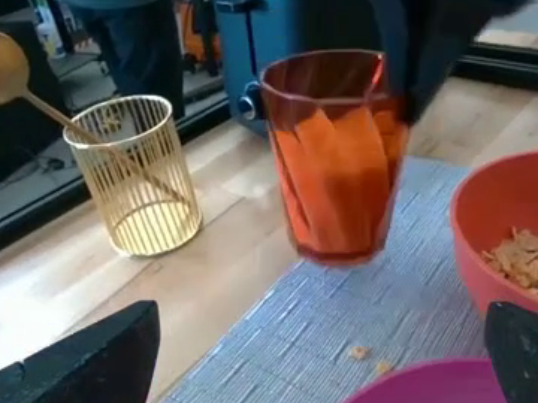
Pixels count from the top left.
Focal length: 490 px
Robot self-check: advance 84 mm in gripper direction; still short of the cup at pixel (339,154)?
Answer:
Yes.
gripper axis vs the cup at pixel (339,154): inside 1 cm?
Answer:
No.
